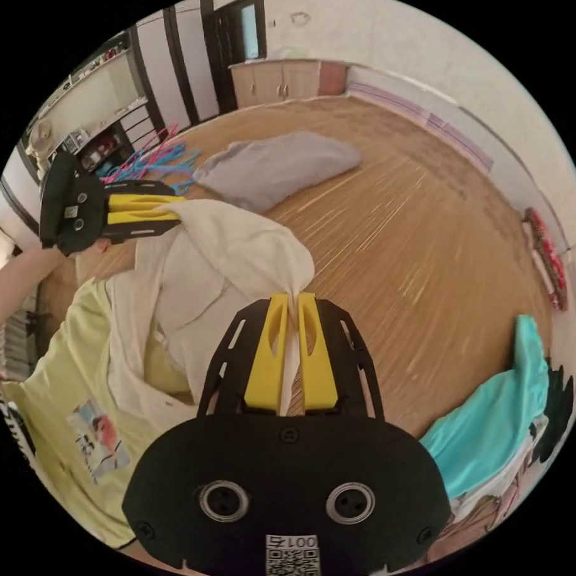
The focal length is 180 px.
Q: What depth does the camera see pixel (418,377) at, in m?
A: Its depth is about 0.228 meters.
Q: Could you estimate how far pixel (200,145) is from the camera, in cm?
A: Roughly 50.4 centimeters from the viewpoint.
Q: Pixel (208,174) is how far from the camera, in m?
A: Approximately 0.369 meters.
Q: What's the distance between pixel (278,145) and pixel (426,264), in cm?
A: Around 46.3 centimeters.
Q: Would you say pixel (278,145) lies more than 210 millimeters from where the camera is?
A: Yes.
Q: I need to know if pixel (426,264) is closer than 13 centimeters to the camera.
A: No.
